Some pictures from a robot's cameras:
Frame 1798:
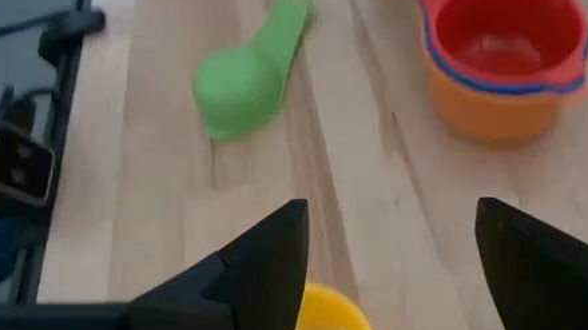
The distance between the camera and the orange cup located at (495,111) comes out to 7.8 inches.
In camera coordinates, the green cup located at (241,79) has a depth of 10.7 inches.
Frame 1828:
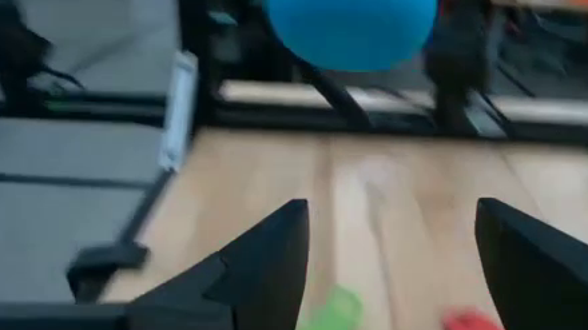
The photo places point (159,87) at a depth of 114.6 inches.
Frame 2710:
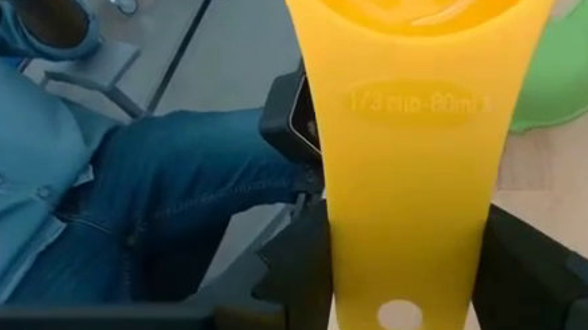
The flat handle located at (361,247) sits 3.5 inches from the camera.
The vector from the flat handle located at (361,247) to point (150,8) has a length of 116.7 inches.
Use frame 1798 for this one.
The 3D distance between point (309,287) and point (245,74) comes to 5.6 inches.
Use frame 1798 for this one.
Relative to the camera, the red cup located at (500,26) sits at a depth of 9.1 inches.
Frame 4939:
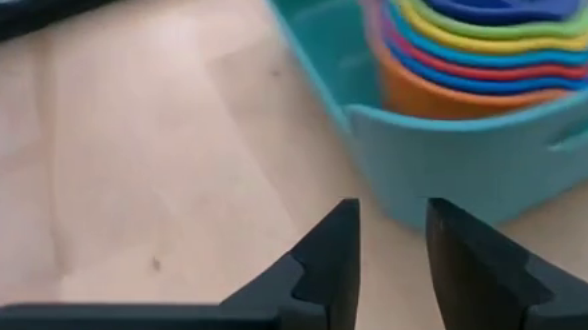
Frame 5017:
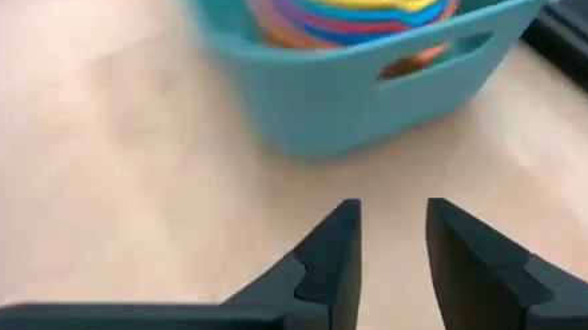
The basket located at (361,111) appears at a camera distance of 5.7 inches.
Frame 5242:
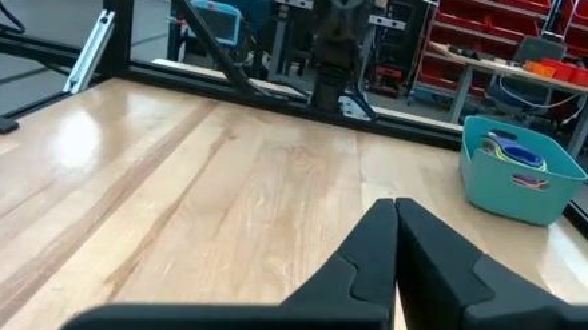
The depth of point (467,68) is 124.0 inches.
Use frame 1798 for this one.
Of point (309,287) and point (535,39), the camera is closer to point (309,287).
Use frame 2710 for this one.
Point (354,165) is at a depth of 3.1 inches.
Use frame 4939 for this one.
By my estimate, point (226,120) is 8.4 inches from the camera.
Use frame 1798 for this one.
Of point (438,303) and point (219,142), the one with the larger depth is point (219,142).
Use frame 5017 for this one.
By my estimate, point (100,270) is 6.3 inches from the camera.
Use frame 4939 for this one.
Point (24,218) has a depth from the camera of 7.9 inches.
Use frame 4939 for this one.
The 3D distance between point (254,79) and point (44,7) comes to 6.4 inches.
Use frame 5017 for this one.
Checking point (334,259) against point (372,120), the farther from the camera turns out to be point (372,120).
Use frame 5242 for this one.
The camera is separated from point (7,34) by 30.3 inches.
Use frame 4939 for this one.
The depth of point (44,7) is 11.5 inches.
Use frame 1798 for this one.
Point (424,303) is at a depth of 8.0 inches.
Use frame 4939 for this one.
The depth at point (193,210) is 7.3 inches.
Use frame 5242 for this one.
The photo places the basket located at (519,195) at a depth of 20.1 inches.
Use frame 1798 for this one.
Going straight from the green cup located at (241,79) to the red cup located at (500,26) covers 6.2 inches.
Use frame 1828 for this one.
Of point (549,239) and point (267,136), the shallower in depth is point (549,239).
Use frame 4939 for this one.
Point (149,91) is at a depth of 9.3 inches.
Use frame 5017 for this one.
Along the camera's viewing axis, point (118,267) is 6.3 inches out.
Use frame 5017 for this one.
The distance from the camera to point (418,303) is 5.8 inches.
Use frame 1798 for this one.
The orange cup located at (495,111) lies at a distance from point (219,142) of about 6.7 inches.
